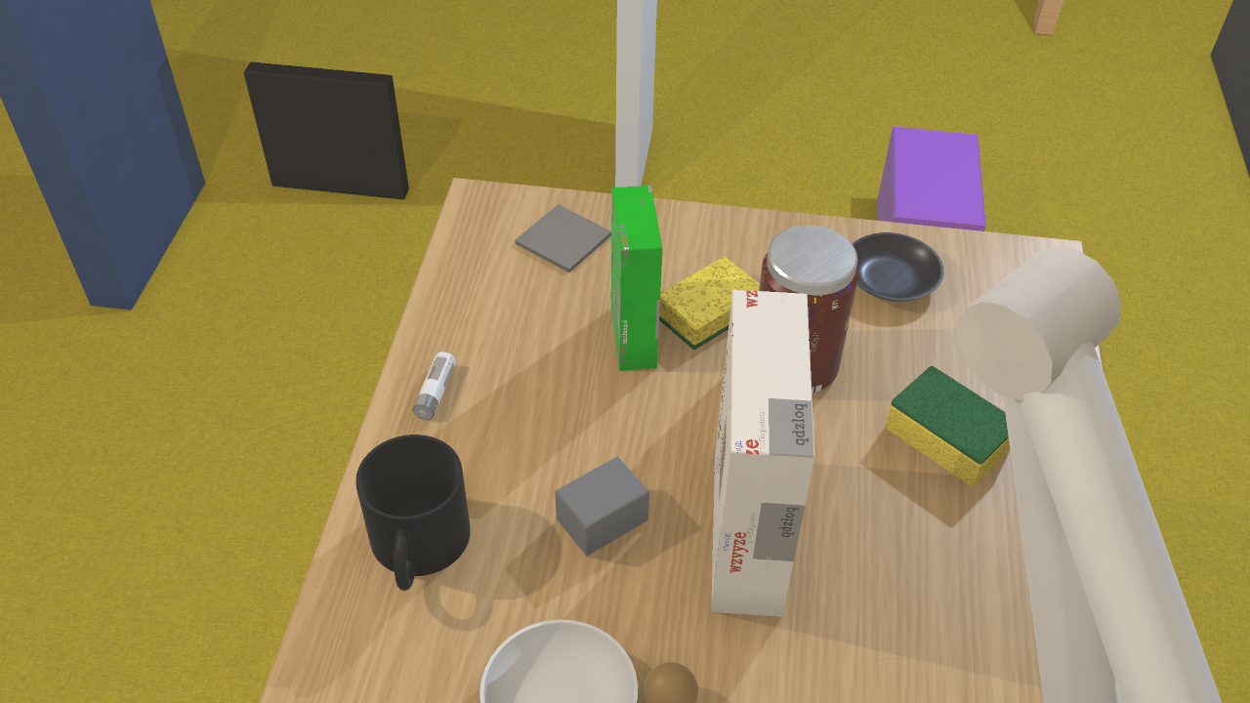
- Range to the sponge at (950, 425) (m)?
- 1.12 m
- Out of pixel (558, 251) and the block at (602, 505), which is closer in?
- The block at (602, 505)
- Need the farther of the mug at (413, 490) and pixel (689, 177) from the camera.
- Pixel (689, 177)
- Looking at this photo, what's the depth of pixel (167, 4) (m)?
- 3.30 m
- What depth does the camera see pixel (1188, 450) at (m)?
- 2.31 m
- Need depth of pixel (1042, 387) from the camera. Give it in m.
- 0.59 m
